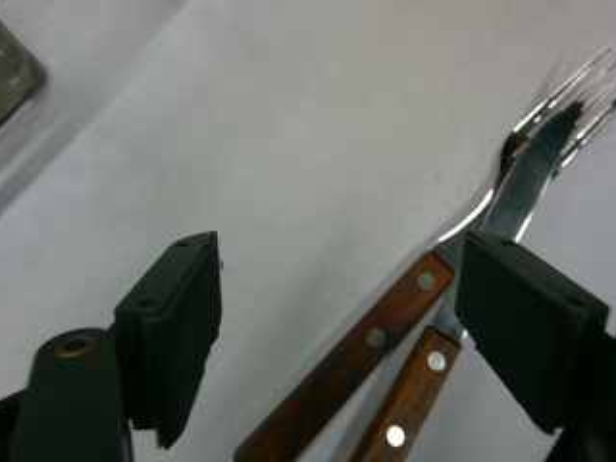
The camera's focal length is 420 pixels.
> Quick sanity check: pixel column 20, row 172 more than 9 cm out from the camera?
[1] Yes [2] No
[1] Yes
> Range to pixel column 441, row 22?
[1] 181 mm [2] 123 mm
[1] 181 mm
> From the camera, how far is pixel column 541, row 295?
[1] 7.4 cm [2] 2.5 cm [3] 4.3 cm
[1] 7.4 cm
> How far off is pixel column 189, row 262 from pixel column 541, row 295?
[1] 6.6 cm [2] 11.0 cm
[1] 6.6 cm
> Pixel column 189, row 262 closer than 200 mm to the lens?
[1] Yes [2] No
[1] Yes
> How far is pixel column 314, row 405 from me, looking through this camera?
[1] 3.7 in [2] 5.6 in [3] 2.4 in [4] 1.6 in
[2] 5.6 in
